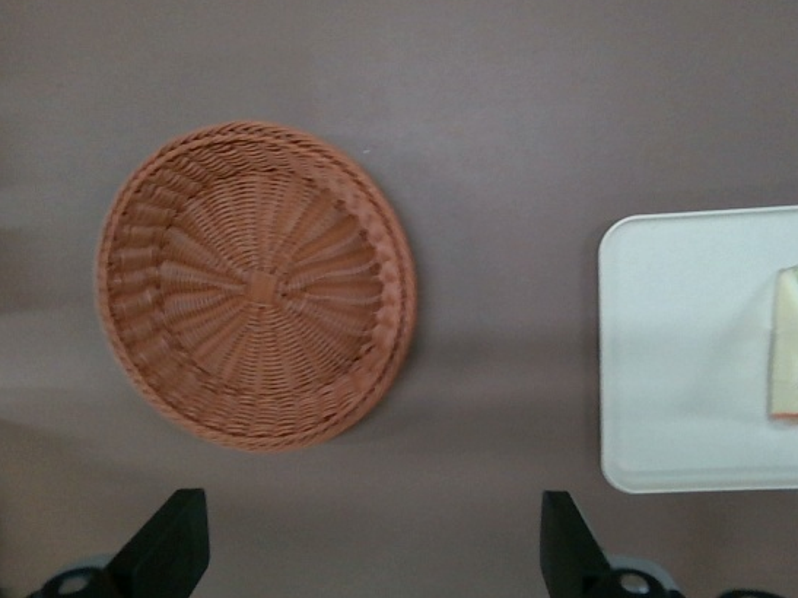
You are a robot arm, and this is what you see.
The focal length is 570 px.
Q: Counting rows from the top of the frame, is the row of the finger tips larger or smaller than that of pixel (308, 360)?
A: larger
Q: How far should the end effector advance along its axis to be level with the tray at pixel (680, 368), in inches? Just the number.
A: 14.2
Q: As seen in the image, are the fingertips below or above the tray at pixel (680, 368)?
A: below
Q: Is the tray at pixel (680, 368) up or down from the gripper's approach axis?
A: down
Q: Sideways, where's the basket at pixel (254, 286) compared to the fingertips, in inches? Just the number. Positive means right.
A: -5.7
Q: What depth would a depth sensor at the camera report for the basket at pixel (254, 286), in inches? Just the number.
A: 21.2
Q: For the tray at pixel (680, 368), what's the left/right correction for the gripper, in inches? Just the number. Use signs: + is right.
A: 10.2
